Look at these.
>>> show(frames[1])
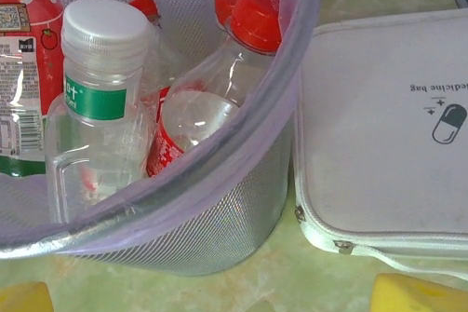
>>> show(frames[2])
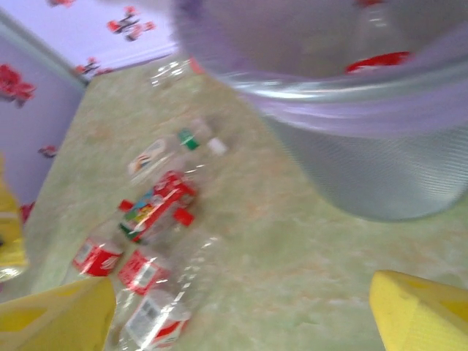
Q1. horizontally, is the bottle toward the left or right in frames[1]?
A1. left

